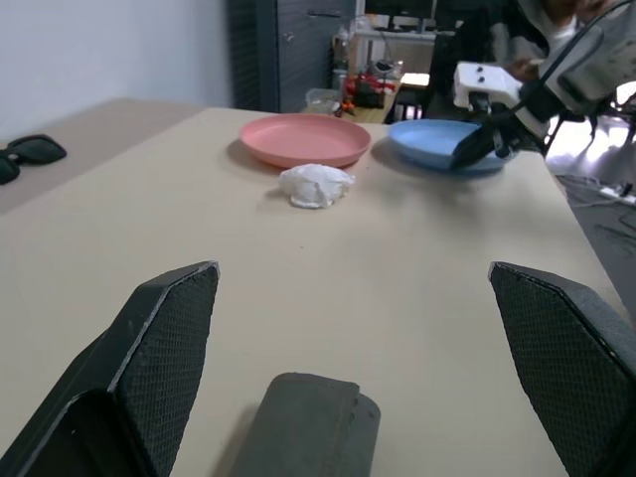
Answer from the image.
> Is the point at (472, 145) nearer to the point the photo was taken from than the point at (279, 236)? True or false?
false
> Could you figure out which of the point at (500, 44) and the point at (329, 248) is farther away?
My answer is the point at (500, 44).
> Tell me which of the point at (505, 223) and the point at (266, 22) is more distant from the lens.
The point at (266, 22), I'd say.
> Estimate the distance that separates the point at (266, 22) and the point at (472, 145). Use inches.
My estimate is 31.7 inches.
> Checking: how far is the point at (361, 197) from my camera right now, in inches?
Close to 17.9 inches.
